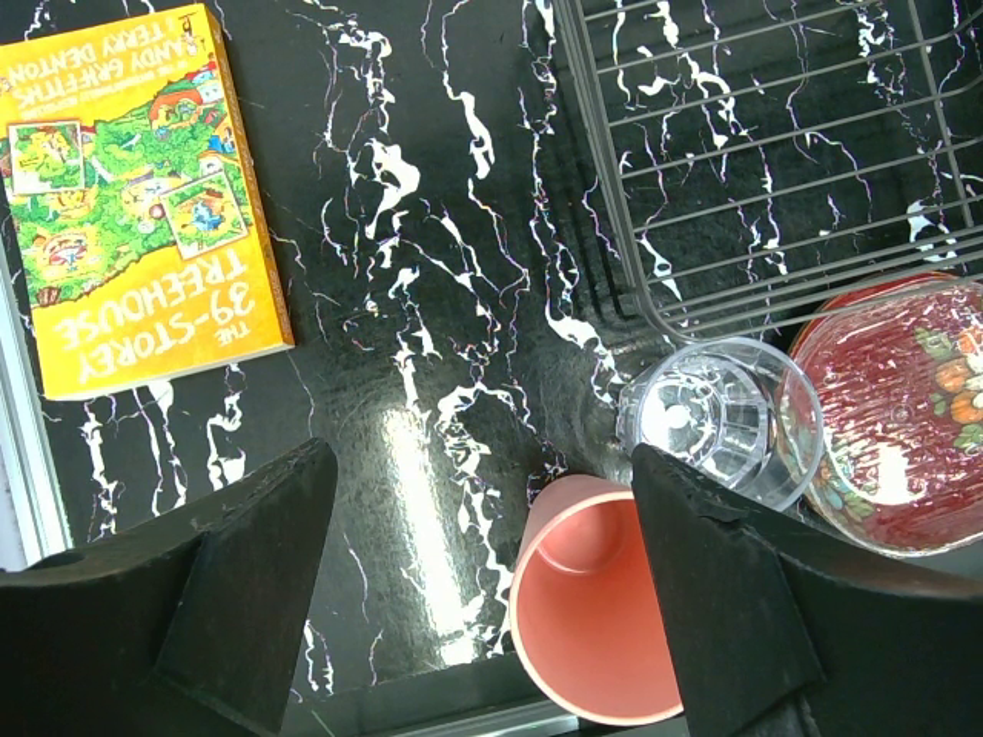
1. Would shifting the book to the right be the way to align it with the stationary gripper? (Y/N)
Y.
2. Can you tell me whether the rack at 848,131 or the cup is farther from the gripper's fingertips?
The rack.
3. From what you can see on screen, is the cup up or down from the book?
Down.
